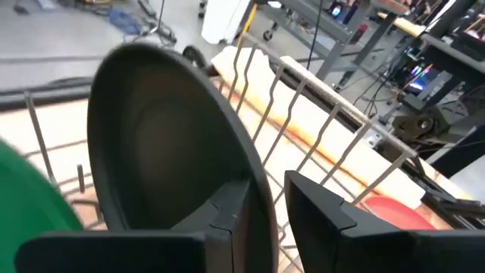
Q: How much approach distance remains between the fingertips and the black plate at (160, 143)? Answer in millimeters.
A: About 53 millimeters
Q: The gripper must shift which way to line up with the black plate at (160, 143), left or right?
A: Left
